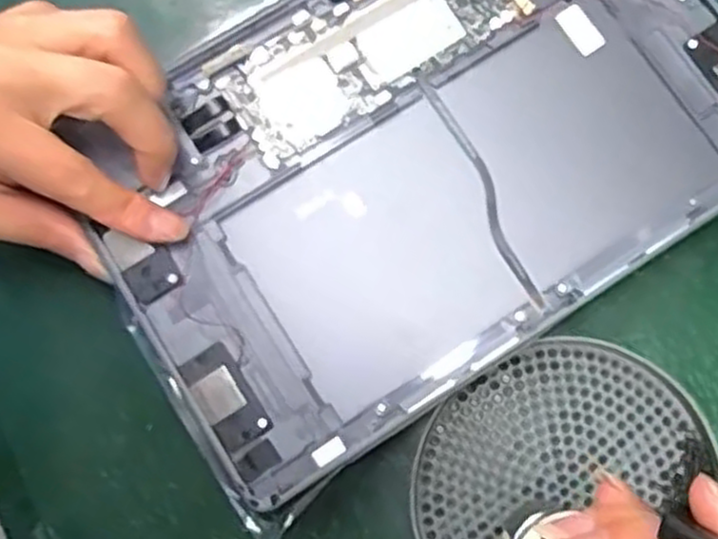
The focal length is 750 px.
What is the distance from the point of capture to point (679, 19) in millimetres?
292

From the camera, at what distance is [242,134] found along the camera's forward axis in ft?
0.993

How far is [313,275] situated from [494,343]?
0.074 meters

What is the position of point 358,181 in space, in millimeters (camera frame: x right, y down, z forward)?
(0, -35, 297)

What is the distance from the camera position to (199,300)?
293 millimetres

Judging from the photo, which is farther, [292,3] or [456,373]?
[292,3]

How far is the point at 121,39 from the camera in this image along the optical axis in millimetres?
271

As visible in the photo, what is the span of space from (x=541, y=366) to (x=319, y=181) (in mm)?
113

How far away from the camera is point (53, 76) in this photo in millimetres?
265

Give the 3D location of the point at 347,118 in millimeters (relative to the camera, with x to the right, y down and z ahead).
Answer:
(-4, -60, 301)

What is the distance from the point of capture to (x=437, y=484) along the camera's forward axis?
0.284 m

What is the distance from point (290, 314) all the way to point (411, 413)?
5.9 centimetres

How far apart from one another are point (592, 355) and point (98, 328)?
0.200 meters

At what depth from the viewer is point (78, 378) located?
32.0 cm

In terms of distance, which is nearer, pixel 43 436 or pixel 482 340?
pixel 482 340

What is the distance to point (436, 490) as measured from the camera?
0.283 m

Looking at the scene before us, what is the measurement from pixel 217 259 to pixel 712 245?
0.198m

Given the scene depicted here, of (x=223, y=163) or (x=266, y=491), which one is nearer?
(x=266, y=491)

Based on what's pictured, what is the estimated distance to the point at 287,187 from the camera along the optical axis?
0.299 m

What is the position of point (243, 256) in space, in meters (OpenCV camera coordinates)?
(-0.043, -0.005, 0.296)
